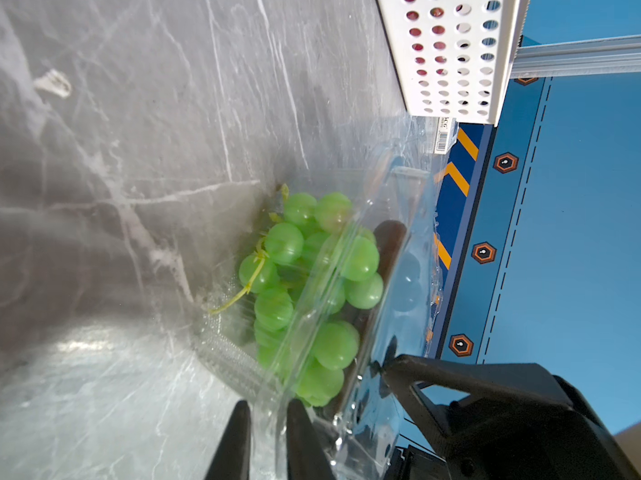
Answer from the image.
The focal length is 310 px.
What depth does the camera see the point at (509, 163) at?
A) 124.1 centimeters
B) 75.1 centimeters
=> B
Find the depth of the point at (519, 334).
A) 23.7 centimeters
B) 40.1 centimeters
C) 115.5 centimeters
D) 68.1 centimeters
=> D
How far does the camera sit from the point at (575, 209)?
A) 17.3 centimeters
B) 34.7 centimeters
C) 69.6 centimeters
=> C
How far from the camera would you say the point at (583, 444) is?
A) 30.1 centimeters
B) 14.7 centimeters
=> B
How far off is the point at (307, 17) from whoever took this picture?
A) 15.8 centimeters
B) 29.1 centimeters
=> A
